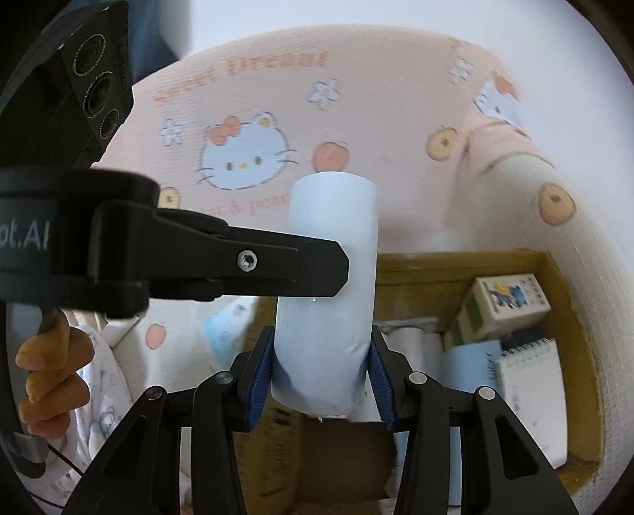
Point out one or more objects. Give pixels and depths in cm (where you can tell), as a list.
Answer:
- spiral notebook (531, 388)
- small printed carton (511, 301): 17.8 cm

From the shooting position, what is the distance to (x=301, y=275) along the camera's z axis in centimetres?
8.0

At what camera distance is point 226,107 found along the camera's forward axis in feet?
1.172

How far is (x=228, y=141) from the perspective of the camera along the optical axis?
1.313 ft

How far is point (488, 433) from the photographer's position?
0.043 metres

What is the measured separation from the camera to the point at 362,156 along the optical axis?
16.22 inches

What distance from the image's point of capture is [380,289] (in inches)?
8.92

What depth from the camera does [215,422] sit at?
0.171 feet

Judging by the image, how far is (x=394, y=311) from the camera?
0.815 feet

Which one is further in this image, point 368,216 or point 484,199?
point 484,199

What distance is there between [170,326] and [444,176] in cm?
59.0

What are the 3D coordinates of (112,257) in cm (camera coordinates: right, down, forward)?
(-4.2, -0.2, 3.7)

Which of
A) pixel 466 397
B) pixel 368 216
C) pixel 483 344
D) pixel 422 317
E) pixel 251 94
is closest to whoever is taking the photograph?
pixel 466 397

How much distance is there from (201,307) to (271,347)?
368mm

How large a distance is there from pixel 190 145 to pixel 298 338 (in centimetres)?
46.9

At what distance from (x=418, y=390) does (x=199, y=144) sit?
0.504 meters

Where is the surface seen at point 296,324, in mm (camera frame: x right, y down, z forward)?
(-8, 24, 96)
